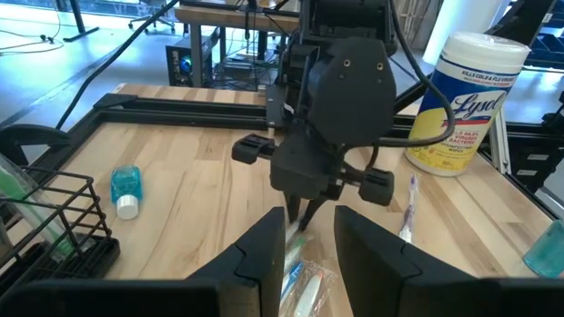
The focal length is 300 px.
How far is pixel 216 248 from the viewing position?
0.334m

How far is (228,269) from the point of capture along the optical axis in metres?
0.061

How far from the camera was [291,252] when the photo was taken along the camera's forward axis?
0.336m

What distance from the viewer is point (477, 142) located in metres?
0.458

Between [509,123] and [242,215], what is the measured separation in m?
0.649

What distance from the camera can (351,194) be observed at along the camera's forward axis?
0.433 m

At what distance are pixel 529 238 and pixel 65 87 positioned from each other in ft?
10.554

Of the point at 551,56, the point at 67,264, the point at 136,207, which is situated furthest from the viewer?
the point at 551,56

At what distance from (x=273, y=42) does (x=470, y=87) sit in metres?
3.181

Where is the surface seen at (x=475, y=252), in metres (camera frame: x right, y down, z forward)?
(0.242, 0.118, 0.360)

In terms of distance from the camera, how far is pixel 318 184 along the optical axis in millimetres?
256

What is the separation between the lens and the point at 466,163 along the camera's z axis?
0.487m

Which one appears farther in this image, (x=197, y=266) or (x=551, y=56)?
(x=551, y=56)

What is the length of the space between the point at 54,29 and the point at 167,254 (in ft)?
15.392

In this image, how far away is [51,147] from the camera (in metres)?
0.432

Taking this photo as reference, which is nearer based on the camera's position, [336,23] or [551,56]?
[336,23]

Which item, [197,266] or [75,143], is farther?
[75,143]

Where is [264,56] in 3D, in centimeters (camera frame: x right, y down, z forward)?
(-18.1, -104.6, 304.1)

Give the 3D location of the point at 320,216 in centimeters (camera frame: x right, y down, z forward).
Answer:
(5.1, 7.7, 39.0)

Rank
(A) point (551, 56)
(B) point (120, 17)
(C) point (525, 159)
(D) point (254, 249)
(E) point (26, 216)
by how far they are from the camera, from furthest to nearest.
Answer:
(B) point (120, 17), (A) point (551, 56), (C) point (525, 159), (E) point (26, 216), (D) point (254, 249)

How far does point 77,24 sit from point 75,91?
184.7cm

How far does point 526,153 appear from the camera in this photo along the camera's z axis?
24.43 inches

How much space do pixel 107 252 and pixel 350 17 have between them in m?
0.329
